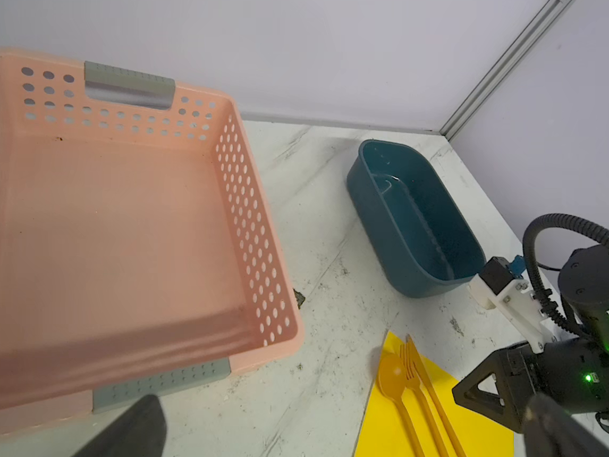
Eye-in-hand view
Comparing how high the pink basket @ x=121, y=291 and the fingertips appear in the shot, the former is higher.
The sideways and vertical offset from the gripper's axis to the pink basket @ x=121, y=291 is 199mm left and 115mm down.
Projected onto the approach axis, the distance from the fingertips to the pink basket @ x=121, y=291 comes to 198mm.
